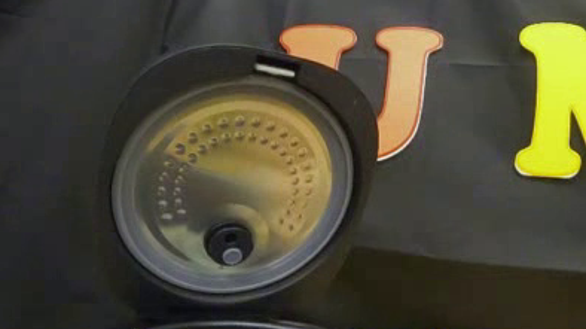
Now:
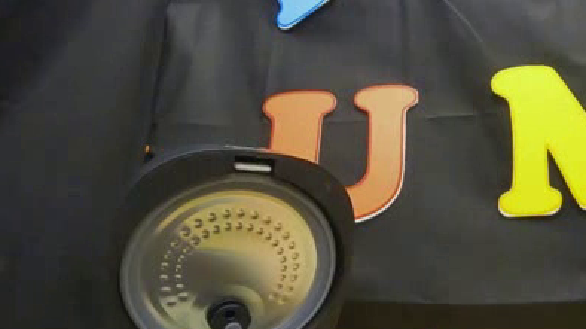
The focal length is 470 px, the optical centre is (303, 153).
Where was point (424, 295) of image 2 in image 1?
[429, 248]
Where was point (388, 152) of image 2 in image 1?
[407, 94]
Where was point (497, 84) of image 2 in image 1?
[526, 37]
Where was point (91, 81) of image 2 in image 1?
[104, 2]
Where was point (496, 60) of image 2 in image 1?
[526, 13]
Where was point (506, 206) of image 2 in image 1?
[523, 163]
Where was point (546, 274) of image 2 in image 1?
[556, 240]
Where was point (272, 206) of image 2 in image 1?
[291, 118]
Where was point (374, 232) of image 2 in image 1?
[386, 175]
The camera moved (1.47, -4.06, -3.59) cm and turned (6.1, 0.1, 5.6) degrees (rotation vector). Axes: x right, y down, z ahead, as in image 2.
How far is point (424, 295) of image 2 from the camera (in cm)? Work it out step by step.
Match in image 1: (429, 248)
Lens distortion: too large to triangulate
Depth ≈ 72.8 cm
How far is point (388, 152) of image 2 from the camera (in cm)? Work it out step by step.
Match in image 1: (407, 94)
Lens distortion: too large to triangulate
Depth ≈ 83.5 cm
